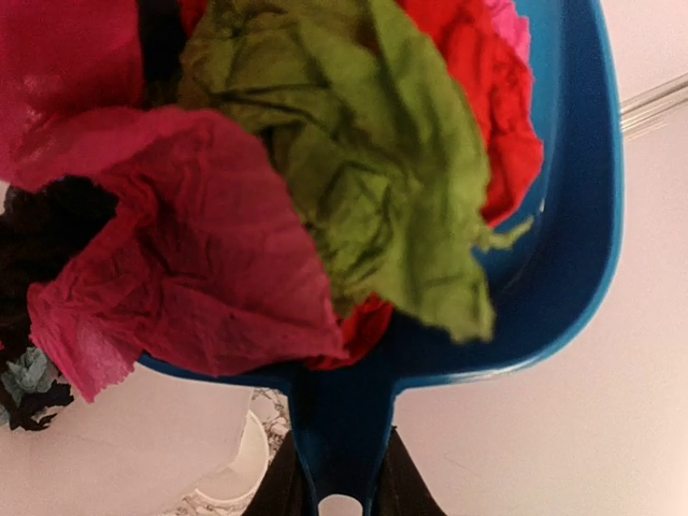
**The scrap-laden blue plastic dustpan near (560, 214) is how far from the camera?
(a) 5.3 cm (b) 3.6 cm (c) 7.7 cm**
c

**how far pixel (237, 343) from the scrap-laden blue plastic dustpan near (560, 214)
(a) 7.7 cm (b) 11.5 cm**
a

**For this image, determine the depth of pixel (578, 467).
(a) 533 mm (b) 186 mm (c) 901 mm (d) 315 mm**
d

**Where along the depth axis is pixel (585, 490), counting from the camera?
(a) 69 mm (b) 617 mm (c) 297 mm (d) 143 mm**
c

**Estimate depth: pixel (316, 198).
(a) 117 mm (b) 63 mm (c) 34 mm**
b

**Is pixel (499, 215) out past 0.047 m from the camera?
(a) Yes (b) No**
a

